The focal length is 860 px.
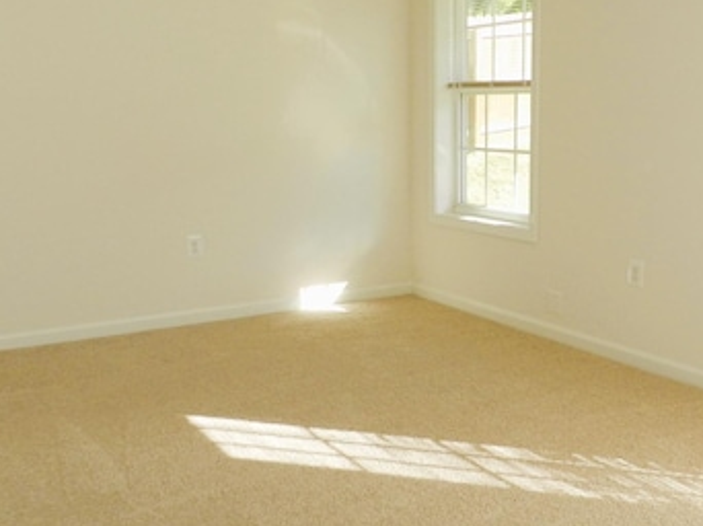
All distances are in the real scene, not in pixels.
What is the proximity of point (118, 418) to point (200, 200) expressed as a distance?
1.65m

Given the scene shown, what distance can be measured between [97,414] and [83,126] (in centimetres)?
163

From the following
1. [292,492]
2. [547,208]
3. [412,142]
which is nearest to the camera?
[292,492]

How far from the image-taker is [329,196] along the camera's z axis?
5163mm

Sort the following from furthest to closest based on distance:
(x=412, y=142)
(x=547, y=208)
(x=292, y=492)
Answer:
(x=412, y=142) > (x=547, y=208) > (x=292, y=492)

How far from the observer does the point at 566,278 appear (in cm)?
428

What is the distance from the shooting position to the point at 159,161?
15.3ft

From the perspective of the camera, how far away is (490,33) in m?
4.80

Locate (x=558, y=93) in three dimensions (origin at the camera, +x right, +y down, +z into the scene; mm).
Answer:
(1026, -842, 4192)

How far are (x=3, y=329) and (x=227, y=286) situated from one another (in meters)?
1.16

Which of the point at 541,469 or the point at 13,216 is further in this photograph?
the point at 13,216

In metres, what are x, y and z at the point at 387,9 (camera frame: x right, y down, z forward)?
(0.22, -1.53, 5.14)

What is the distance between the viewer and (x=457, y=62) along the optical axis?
16.6 ft

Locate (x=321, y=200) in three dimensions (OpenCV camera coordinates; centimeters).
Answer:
(-17, -37, 514)

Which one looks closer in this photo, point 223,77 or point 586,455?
point 586,455

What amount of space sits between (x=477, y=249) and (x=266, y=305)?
127cm

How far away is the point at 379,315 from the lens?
4.98m

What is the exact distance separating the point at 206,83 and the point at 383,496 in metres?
2.76

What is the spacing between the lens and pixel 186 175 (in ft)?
15.5

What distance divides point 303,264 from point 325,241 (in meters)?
0.19

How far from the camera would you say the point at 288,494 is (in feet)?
8.96

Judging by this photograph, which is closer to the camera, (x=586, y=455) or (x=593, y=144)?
(x=586, y=455)

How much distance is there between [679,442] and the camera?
302cm
